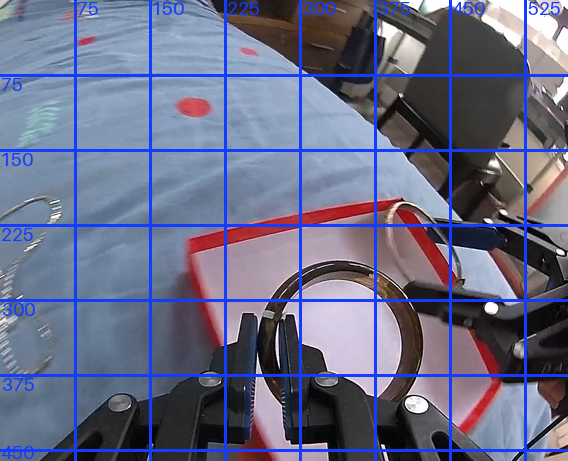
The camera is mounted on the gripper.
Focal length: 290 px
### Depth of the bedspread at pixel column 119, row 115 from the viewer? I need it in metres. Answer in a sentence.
Looking through the camera, the bedspread at pixel column 119, row 115 is about 0.279 metres away.

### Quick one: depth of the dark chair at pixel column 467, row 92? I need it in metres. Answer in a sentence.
Along the camera's viewing axis, the dark chair at pixel column 467, row 92 is 0.710 metres out.

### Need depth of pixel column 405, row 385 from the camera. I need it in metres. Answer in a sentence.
In this image, the depth of pixel column 405, row 385 is roughly 0.110 metres.

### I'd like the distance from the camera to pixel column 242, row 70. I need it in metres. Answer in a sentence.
As far as I can tell, pixel column 242, row 70 is 0.443 metres from the camera.

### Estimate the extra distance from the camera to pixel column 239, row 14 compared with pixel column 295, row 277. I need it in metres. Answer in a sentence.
The distance from the camera to pixel column 239, row 14 exceeds that to pixel column 295, row 277 by 0.984 metres.

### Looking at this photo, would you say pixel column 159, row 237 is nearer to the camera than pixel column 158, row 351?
no

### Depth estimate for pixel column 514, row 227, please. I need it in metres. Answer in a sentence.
The range from the camera to pixel column 514, row 227 is 0.164 metres.

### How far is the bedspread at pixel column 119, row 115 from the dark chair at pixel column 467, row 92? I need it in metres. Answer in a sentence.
Going straight from the bedspread at pixel column 119, row 115 to the dark chair at pixel column 467, row 92 covers 0.937 metres.

